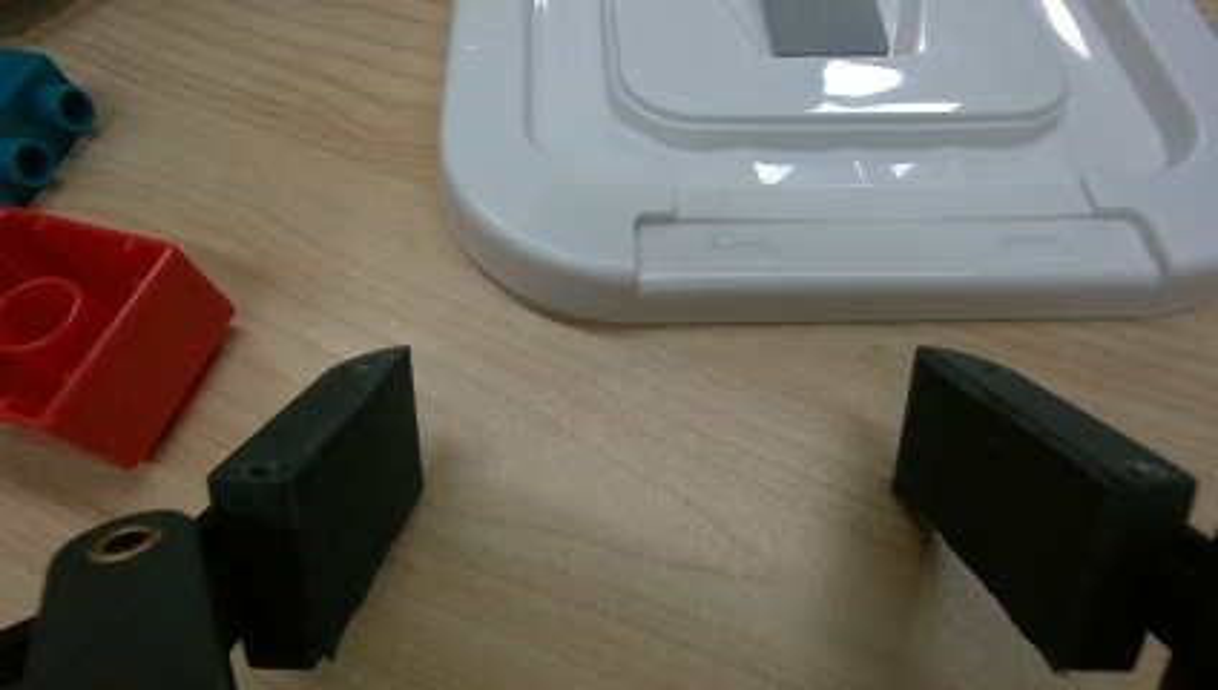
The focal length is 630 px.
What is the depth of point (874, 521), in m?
0.10
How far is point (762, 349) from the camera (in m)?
0.11
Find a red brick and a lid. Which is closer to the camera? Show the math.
Red brick: pixel (99, 352), depth ≈ 8.6 cm
Lid: pixel (820, 173), depth ≈ 12.7 cm
Comparison: 8.6 < 12.7
Answer: red brick
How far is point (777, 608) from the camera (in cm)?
9.1
